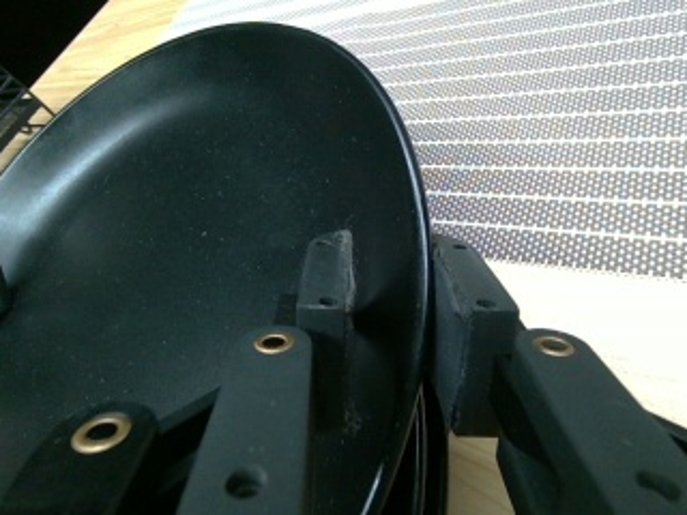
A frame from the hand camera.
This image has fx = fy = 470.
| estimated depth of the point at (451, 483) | 123 mm |
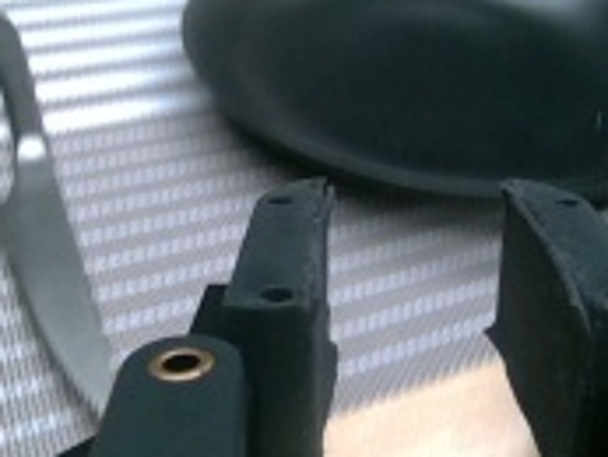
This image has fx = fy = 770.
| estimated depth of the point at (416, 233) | 255 mm |
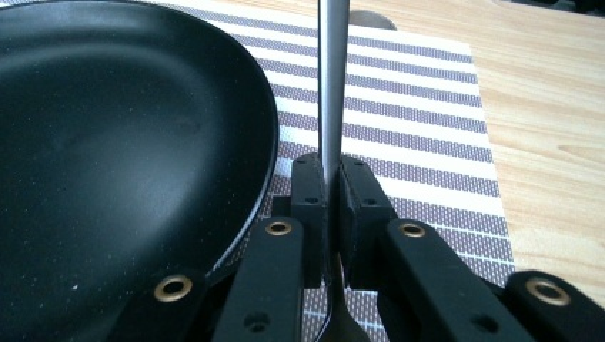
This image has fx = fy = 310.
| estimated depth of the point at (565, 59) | 239 mm |
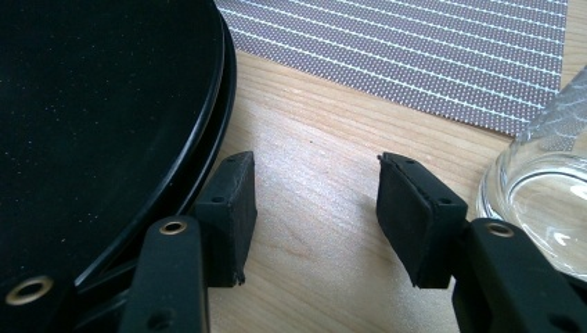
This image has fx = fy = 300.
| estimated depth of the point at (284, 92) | 142 mm |
